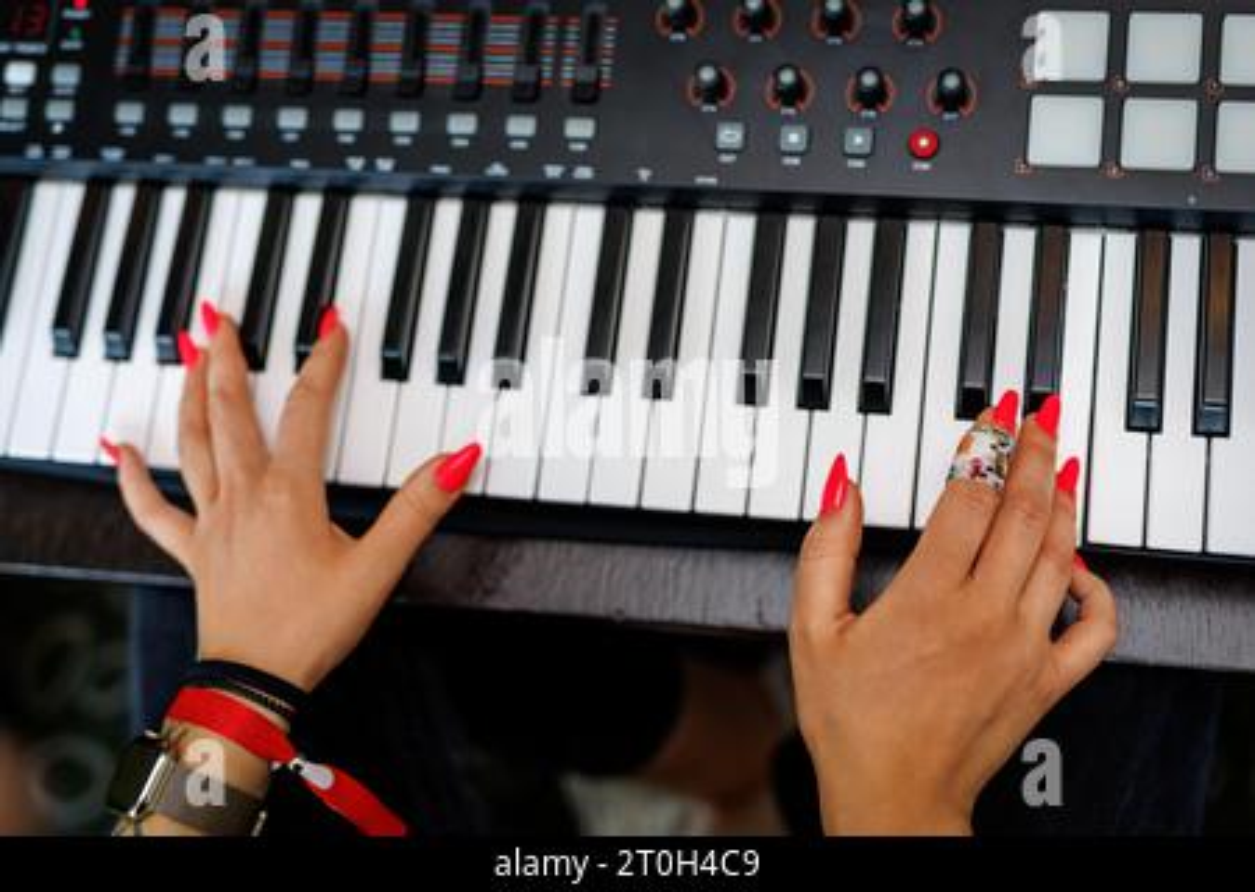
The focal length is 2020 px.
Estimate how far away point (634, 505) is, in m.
0.861
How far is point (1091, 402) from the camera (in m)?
0.841
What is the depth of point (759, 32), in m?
0.884
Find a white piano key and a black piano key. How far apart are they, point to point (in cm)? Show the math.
White piano key: at (1178, 416), depth: about 83.4 cm
Black piano key: at (1217, 341), depth: about 83.6 cm
Offset in the image plane: about 3.5 cm
Depth offset = 83.6 - 83.4 = 0.2 cm
Distance = sqrt(offset in the image plane^2 + depth offset^2) = sqrt(3.5^2 + 0.2^2) = 3.5 cm
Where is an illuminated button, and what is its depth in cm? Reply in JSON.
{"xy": [1066, 45], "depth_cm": 85.8}
